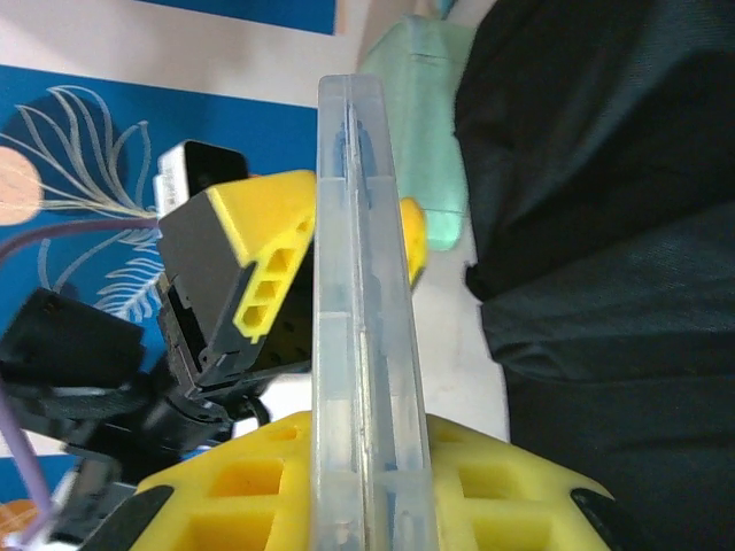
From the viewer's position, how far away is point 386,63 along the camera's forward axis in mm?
526

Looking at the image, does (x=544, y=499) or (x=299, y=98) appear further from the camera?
(x=299, y=98)

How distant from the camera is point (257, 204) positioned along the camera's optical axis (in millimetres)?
154

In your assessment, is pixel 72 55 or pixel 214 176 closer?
pixel 214 176

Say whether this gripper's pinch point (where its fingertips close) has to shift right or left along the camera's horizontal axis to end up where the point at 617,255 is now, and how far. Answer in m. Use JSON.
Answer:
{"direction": "right", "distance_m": 0.103}

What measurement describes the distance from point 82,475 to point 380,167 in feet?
0.924

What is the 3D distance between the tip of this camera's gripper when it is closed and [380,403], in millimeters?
26

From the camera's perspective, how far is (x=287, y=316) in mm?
216

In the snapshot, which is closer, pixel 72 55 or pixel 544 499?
pixel 544 499

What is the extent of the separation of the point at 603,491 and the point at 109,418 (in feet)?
0.850

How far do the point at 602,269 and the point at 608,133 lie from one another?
0.060 metres

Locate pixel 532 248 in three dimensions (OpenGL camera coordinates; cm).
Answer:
(9.6, 1.5, -25.8)

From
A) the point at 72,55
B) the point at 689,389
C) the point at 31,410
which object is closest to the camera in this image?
the point at 689,389

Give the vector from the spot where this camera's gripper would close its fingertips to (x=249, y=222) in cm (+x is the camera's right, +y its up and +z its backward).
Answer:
(-4.0, 5.2, -5.7)

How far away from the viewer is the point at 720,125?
176 millimetres

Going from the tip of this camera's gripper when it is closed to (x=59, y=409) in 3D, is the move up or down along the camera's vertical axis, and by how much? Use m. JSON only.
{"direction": "down", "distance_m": 0.035}

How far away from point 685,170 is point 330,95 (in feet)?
0.544

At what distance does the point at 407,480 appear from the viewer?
6.5 centimetres

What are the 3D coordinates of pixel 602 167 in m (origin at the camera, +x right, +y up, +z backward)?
(0.111, 0.051, -0.211)

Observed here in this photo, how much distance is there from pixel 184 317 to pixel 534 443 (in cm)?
22.8

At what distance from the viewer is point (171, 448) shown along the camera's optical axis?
0.848 feet

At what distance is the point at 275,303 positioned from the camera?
0.549ft

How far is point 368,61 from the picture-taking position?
599 mm

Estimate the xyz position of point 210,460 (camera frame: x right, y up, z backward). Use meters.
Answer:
(-0.025, -0.030, -0.072)

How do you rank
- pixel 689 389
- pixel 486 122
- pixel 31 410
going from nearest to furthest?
pixel 689 389 < pixel 31 410 < pixel 486 122

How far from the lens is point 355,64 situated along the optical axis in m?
0.687

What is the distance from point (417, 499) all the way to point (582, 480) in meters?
0.025
